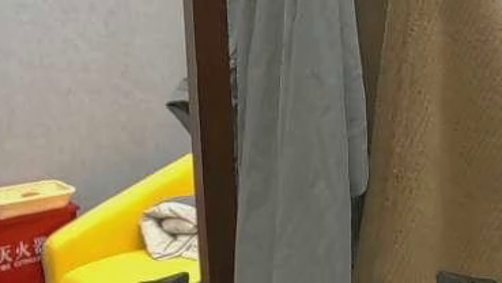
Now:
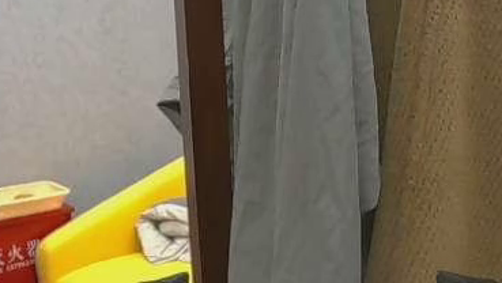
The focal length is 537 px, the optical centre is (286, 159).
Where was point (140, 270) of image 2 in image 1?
[144, 267]
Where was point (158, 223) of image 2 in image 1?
[161, 221]
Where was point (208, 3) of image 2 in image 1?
[216, 13]
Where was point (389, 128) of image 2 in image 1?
[376, 124]
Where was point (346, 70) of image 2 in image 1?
[337, 74]
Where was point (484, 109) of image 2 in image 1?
[458, 107]
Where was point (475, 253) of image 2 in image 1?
[450, 233]
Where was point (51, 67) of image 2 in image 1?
[56, 69]
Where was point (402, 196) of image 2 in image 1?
[386, 183]
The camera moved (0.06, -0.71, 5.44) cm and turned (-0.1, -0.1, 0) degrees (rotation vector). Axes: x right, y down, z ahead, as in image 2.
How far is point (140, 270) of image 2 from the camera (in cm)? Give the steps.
In image 1: (144, 267)
Lens distortion: small
Without the rotation = (144, 267) rotated by (0.1, 0.1, 0) degrees = (145, 266)
Parallax in x = 145 - 140 = 5 px, too small to triangulate
Depth by eye ≈ 173.3 cm
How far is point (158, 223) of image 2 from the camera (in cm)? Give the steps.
In image 1: (161, 221)
Lens distortion: small
Without the rotation = (161, 221) rotated by (0.1, 0.1, 0) degrees = (162, 220)
Parallax in x = 162 - 158 = 4 px, too small to triangulate
Depth by eye ≈ 182.8 cm
